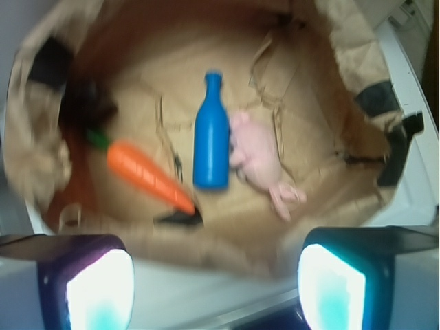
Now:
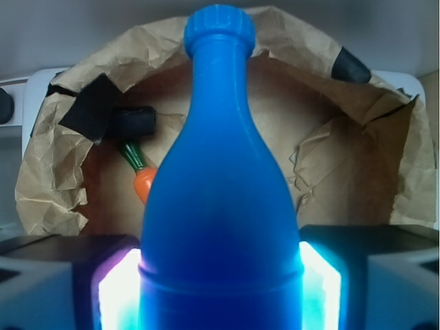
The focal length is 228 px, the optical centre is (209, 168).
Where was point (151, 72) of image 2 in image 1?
[91, 28]
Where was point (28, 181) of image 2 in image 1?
[13, 143]
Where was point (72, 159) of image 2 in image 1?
[46, 116]
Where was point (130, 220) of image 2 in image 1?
[126, 188]
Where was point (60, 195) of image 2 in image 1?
[42, 146]
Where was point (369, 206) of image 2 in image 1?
[338, 94]
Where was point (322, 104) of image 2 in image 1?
[259, 26]
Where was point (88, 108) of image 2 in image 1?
[46, 66]
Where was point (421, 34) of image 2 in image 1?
out of view
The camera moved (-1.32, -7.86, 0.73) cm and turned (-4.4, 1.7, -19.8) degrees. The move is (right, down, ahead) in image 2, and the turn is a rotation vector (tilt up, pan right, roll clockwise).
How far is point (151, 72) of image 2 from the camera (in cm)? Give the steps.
In image 1: (91, 28)
Lens distortion: too large to triangulate
Estimated depth ≈ 13.7 cm
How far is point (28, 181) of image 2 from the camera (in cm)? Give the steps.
In image 1: (13, 143)
Lens distortion: too large to triangulate
Estimated depth ≈ 12.6 cm
